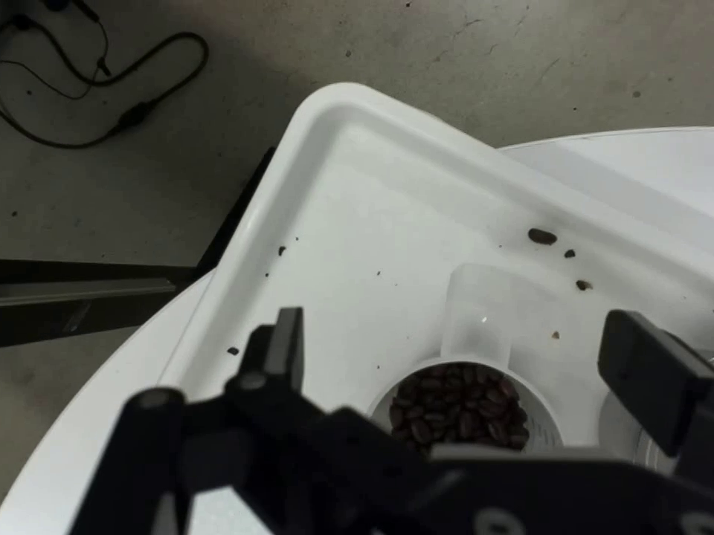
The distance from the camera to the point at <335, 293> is 12.5 in.
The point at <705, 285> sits 11.0 in from the camera.
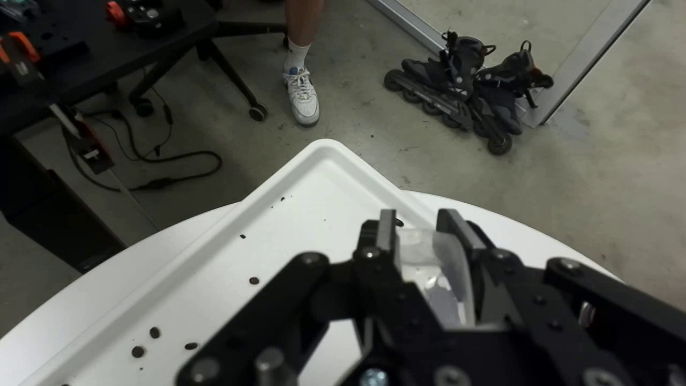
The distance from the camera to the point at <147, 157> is 53.9 in.
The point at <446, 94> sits 60.4 in from the camera.
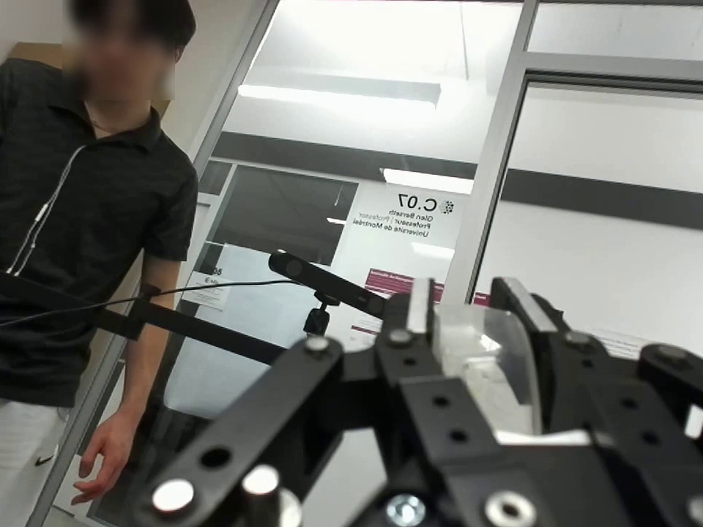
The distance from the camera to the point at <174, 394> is 108.3 in.
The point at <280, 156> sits 110.8 in from the camera.
